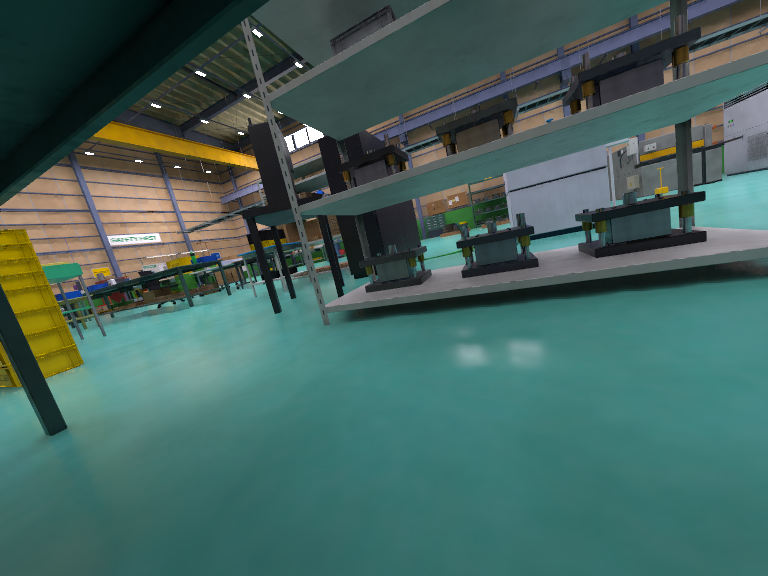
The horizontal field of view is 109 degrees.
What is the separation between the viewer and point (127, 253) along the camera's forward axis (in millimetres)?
13223

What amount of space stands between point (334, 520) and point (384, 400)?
28.1 centimetres

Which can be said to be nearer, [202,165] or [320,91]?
[320,91]

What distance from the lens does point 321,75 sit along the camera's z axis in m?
1.18

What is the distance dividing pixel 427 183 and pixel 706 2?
48.920ft

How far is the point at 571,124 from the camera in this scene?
90.6 centimetres

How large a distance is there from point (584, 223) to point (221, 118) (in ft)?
60.10

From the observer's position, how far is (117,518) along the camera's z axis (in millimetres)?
483

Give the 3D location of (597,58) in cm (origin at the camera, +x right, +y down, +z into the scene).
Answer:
(805.2, -865.6, 1030.4)

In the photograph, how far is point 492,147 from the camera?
3.290 feet

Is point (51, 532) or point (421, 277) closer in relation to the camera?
point (51, 532)

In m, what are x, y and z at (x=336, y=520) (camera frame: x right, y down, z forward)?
(-0.068, 0.331, 0.388)

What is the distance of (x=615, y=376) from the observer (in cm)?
55.3

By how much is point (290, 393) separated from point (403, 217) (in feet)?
11.12

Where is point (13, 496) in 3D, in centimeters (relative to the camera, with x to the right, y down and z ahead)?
(-83.3, 46.9, 61.4)

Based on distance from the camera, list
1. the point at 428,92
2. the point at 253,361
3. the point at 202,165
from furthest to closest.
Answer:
the point at 202,165 > the point at 428,92 > the point at 253,361

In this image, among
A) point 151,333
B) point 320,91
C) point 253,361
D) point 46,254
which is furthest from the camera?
point 46,254

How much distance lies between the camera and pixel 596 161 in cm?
271.9

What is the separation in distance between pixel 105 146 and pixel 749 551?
65.460 feet

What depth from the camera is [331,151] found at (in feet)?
9.91

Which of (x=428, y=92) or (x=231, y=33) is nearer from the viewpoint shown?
(x=428, y=92)

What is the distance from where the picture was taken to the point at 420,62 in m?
1.25

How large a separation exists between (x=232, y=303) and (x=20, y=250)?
2145 mm
